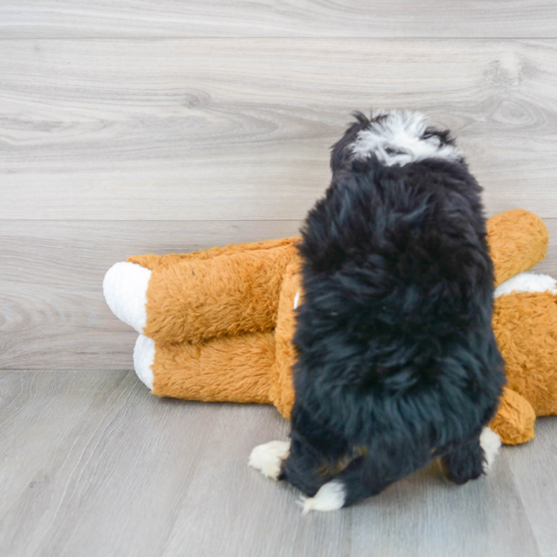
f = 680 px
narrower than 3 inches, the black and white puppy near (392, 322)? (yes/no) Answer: No
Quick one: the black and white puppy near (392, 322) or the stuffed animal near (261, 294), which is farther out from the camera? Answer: stuffed animal
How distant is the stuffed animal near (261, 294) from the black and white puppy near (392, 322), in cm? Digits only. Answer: 23.4
